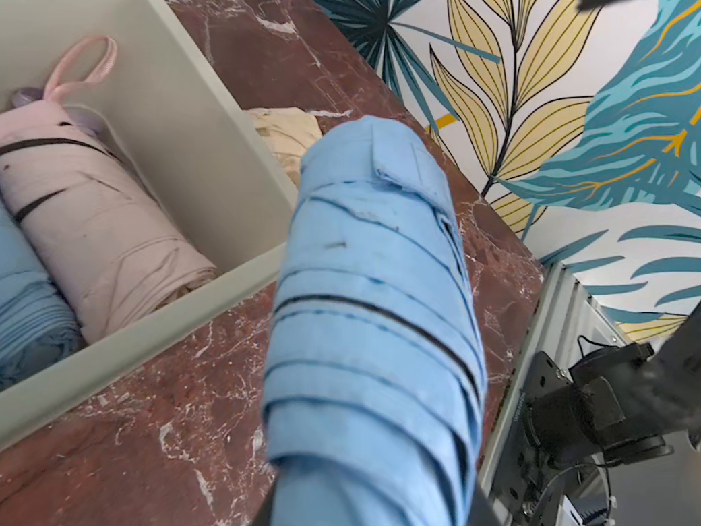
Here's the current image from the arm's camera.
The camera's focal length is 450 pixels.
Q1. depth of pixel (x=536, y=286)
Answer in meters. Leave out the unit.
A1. 0.660

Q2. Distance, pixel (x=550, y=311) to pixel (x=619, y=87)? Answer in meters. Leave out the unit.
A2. 0.303

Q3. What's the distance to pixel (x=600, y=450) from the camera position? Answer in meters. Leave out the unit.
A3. 0.431

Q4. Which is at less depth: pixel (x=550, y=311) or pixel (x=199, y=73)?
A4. pixel (x=199, y=73)

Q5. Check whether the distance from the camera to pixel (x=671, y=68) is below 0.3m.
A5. no

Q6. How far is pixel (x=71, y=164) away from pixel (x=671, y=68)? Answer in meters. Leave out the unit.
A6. 0.651

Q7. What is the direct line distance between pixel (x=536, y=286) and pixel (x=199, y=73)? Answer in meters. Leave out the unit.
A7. 0.550

